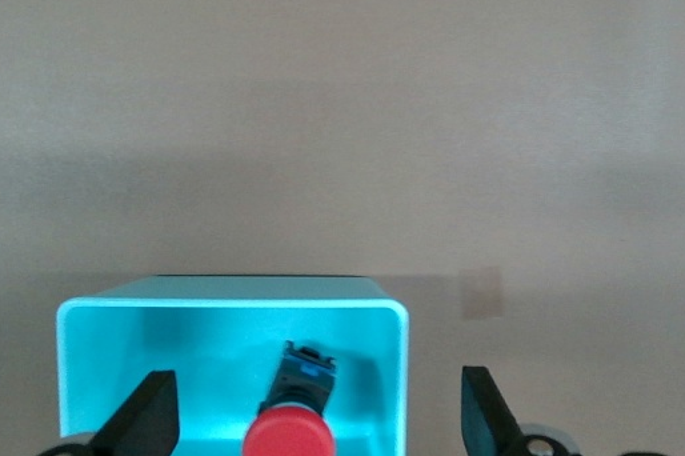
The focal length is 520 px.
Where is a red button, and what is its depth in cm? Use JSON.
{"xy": [289, 443], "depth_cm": 20.7}
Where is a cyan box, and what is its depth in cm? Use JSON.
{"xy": [219, 330], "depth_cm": 28.1}
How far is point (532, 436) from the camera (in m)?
0.11
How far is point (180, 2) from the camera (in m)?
0.27
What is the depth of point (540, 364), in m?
0.29
